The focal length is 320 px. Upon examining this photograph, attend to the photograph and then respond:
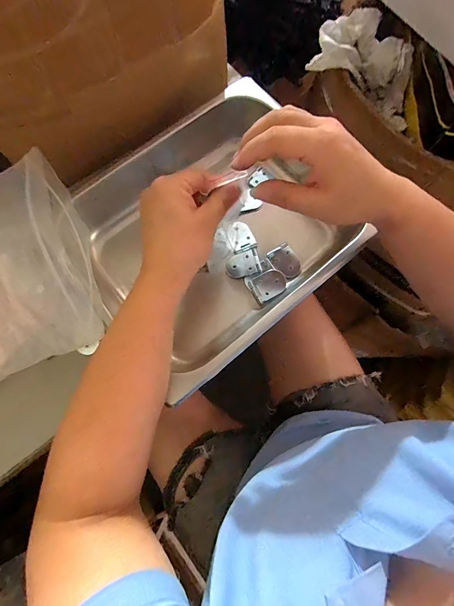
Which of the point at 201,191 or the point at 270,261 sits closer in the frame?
the point at 201,191

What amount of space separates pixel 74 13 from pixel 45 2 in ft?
0.07

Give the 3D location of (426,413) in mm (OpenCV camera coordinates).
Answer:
(559, 308, 894)

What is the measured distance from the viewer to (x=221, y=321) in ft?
1.36

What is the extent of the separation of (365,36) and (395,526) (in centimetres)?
62.0

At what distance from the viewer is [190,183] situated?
27.6cm

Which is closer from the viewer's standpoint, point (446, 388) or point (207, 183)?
point (207, 183)

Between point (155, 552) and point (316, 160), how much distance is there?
32.3cm

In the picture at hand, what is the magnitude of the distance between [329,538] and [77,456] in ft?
0.67

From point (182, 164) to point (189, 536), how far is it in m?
0.52

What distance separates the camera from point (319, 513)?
26.7cm

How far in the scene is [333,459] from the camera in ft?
1.00

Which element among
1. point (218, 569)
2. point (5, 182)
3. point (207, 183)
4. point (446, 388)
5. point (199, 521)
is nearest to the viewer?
point (218, 569)

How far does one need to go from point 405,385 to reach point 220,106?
99.5 centimetres

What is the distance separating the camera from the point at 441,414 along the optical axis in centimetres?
83.6

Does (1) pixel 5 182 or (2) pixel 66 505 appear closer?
(2) pixel 66 505

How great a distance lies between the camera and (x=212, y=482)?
19.08 inches

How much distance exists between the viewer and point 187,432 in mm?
517

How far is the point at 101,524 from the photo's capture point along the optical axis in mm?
237

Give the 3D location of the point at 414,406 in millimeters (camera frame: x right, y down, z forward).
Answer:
(600, 330, 1020)

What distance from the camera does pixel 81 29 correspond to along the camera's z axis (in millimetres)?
281

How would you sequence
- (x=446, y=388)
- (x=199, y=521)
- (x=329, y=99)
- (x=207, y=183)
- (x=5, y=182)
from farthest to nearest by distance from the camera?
1. (x=446, y=388)
2. (x=329, y=99)
3. (x=199, y=521)
4. (x=5, y=182)
5. (x=207, y=183)

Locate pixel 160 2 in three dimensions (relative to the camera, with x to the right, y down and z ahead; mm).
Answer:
(-62, -283, 301)
